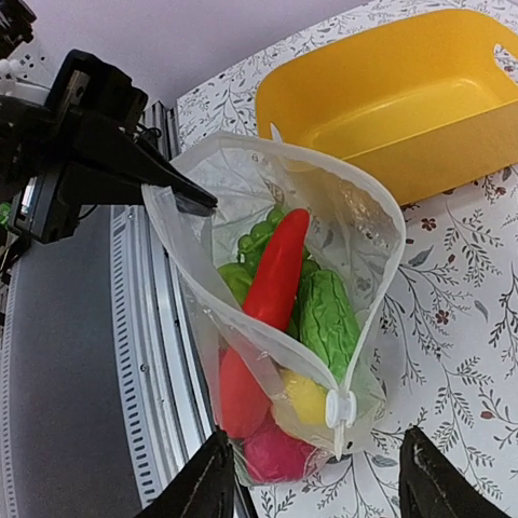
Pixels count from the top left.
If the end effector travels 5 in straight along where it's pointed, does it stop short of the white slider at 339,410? no
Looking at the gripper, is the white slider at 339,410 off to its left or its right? right
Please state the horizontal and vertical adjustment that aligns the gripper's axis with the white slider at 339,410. right 0.6 in, down 3.2 in
